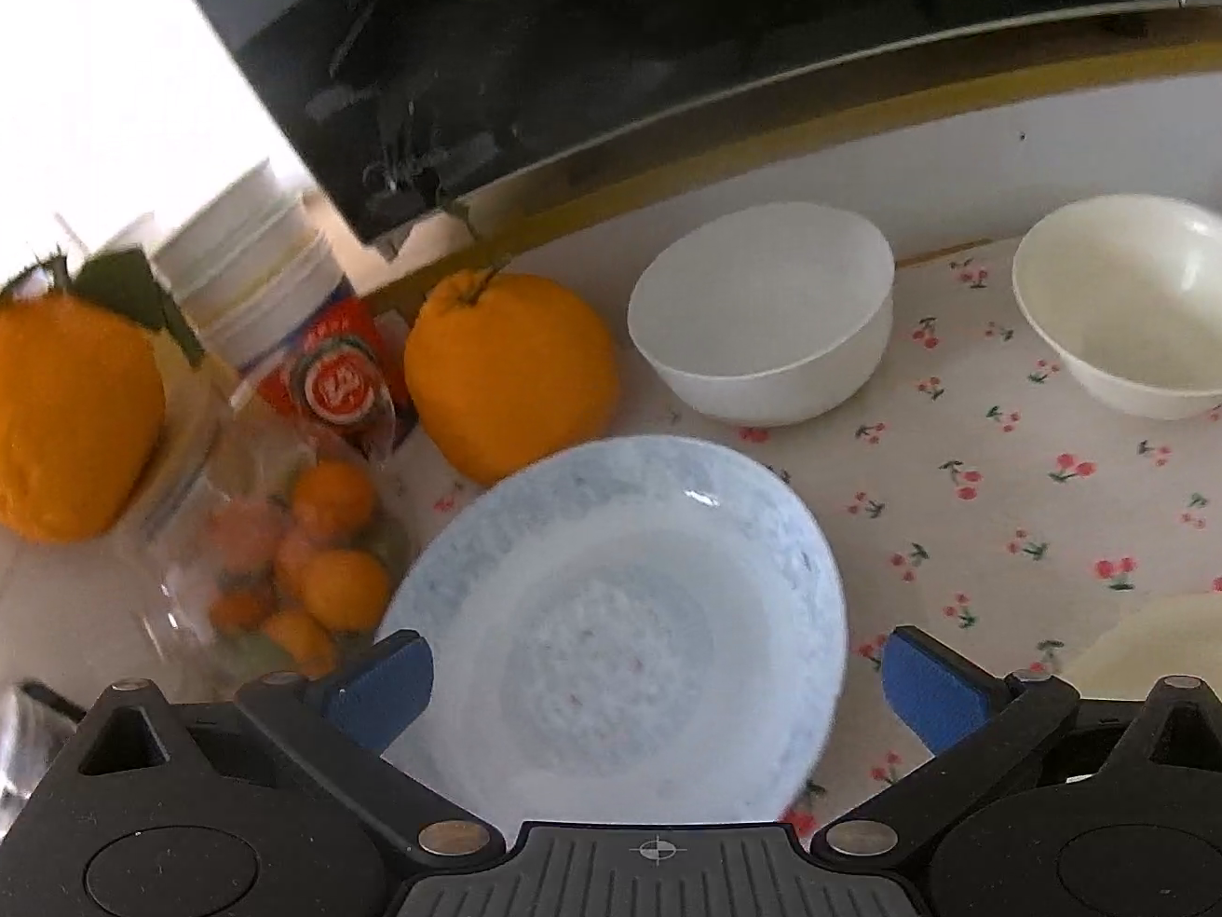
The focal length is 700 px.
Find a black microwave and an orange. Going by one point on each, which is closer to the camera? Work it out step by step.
Black microwave: at (448, 6), depth ≈ 20.3 cm
Orange: at (509, 360), depth ≈ 26.6 cm
Depths: 20.3 < 26.6
Answer: black microwave
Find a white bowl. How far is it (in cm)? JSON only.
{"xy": [1167, 309], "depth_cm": 22.9}
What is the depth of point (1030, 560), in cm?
20.7
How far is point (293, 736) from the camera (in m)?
0.071
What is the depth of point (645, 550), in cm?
26.6
